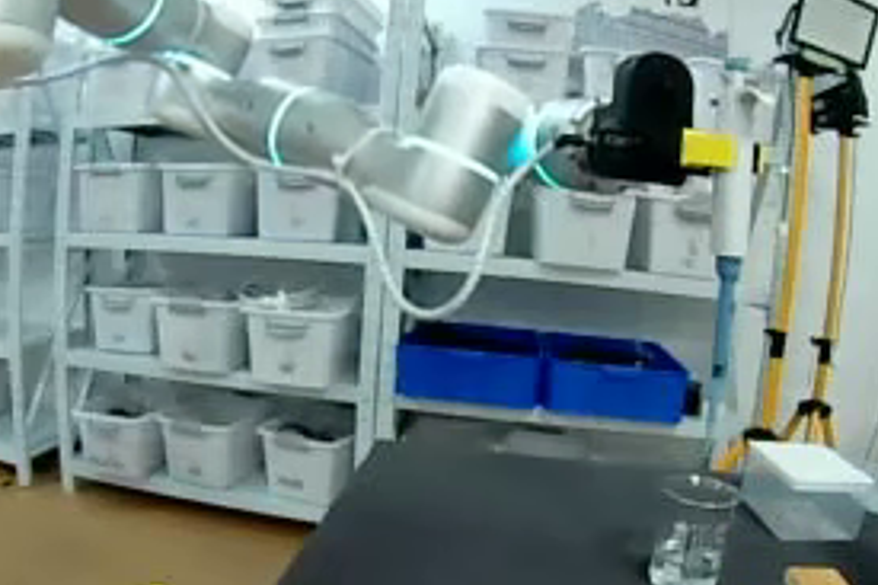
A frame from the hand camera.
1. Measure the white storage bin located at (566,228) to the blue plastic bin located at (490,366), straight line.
17.4 in.
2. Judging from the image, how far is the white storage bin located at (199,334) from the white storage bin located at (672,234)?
57.2 in.
